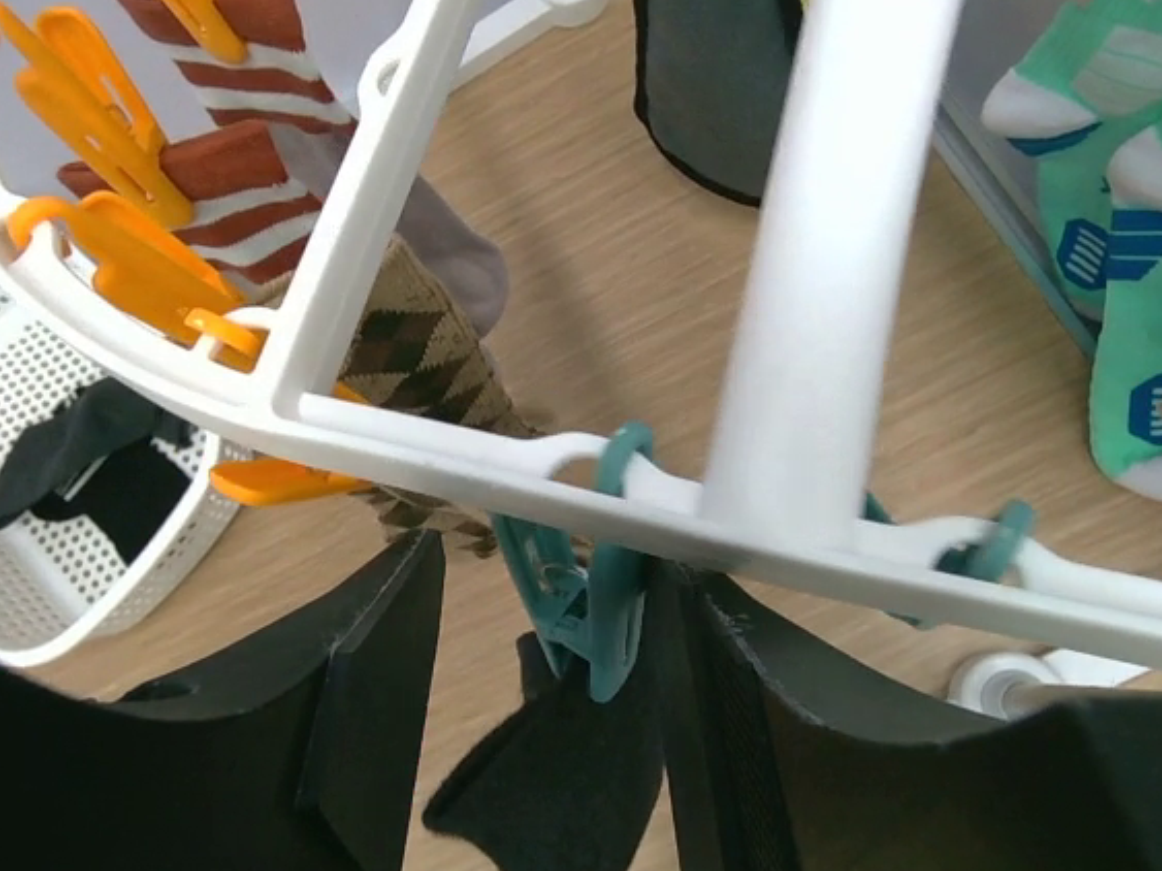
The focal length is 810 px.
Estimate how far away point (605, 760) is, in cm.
18.5
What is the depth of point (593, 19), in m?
0.646
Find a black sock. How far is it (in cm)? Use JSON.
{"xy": [556, 791], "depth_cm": 18.1}
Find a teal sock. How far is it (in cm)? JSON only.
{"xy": [1152, 389], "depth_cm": 44.5}
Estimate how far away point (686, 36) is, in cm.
42.4
